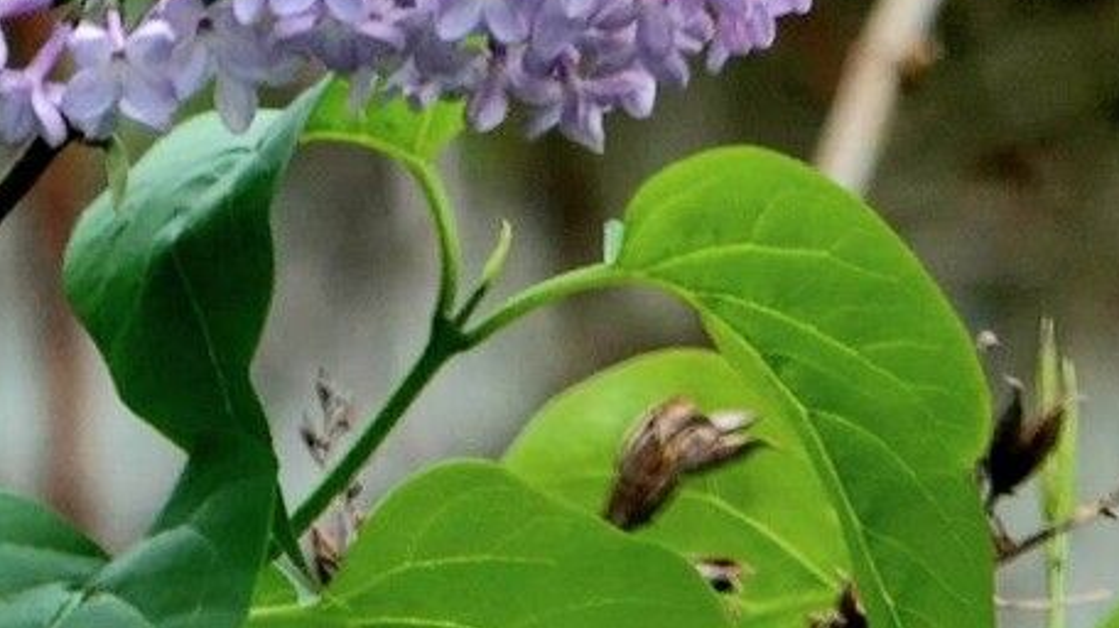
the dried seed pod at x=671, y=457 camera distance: 51 cm
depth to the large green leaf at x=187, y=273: 48 cm
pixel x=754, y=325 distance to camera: 49 cm
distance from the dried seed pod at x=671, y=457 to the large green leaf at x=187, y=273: 6 cm
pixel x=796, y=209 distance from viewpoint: 49 cm
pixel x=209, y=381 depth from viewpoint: 48 cm
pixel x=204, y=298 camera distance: 48 cm
